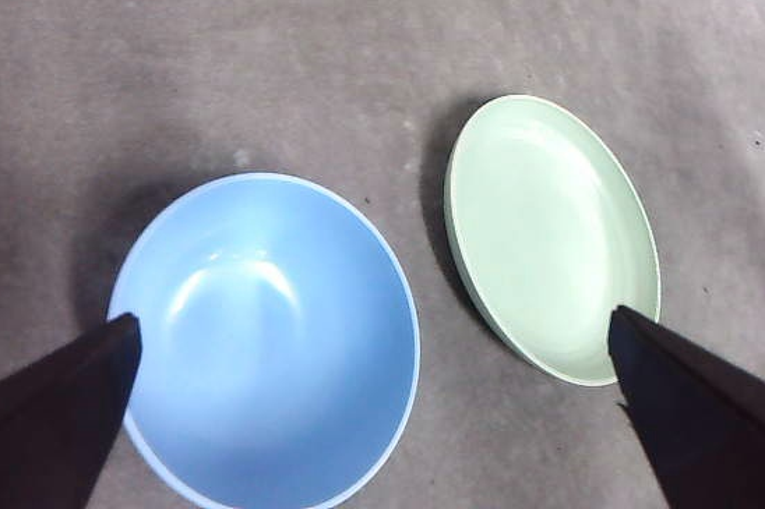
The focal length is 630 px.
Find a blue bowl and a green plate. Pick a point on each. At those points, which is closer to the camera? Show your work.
Blue bowl: pixel (270, 296), depth ≈ 31.3 cm
Green plate: pixel (545, 216), depth ≈ 45.5 cm
Comparison: 31.3 < 45.5
Closer to the camera: blue bowl
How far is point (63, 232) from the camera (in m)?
0.279
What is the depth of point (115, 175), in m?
0.301
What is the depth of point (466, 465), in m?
0.352
